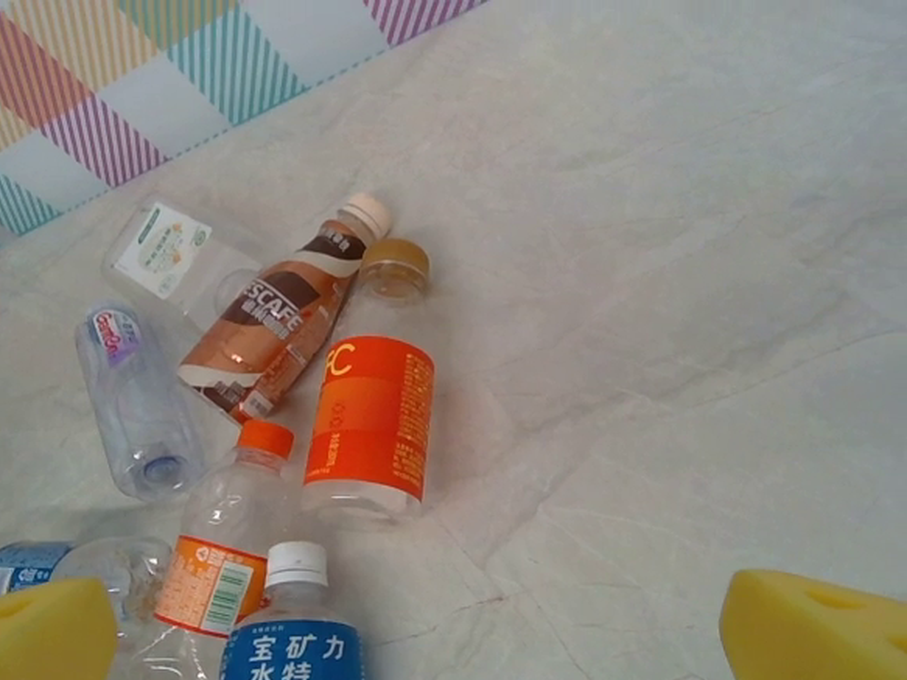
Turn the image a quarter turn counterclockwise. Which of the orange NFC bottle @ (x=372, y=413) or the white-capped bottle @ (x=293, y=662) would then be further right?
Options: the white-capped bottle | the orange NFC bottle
the white-capped bottle
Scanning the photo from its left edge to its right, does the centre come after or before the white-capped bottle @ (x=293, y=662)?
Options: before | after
after
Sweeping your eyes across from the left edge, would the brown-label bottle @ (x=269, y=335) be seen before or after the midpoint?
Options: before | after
before
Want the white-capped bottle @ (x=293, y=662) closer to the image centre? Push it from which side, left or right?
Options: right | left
left
